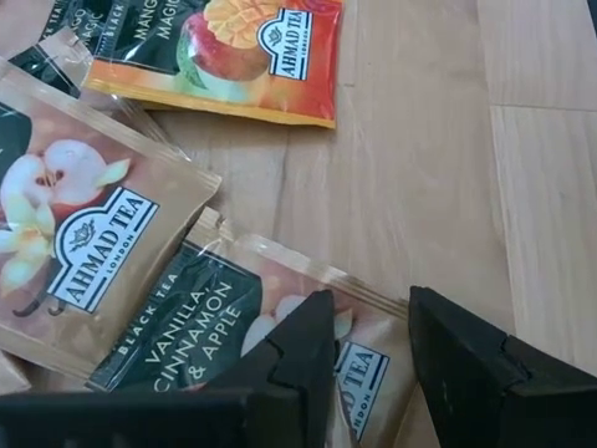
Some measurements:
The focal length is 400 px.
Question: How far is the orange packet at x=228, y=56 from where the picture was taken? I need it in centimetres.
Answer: 13.5 centimetres

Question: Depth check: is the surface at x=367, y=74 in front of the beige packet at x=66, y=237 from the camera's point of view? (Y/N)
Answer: N

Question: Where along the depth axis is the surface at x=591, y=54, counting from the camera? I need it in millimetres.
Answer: 138 millimetres

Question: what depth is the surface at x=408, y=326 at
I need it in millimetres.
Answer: 104 millimetres

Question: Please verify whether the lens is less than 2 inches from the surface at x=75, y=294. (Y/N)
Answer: N

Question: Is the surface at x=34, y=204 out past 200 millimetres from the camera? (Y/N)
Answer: N

